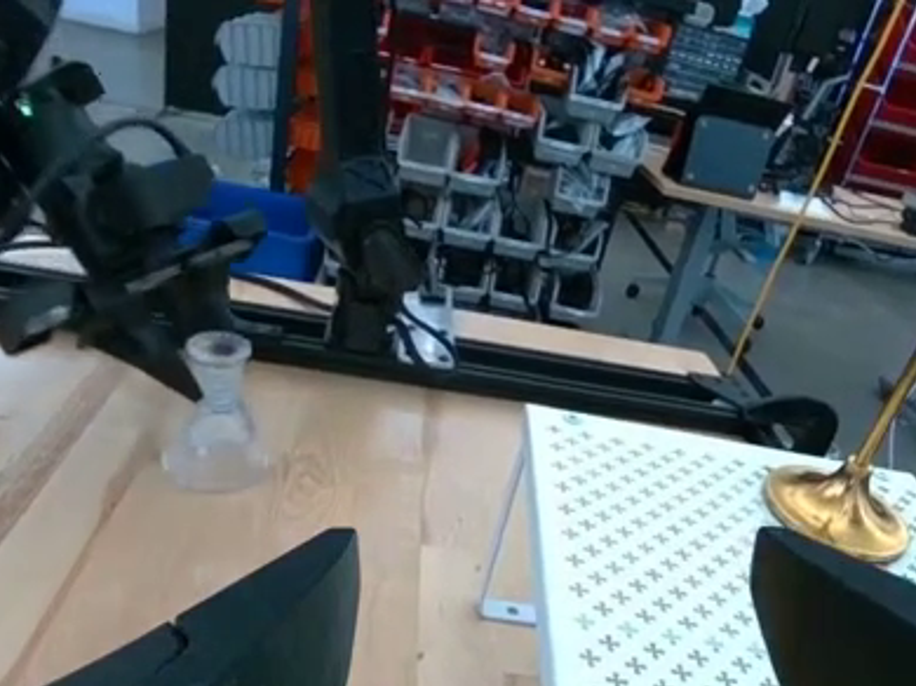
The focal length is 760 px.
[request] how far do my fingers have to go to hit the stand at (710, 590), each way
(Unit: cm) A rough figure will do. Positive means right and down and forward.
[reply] [8, 11, 16]
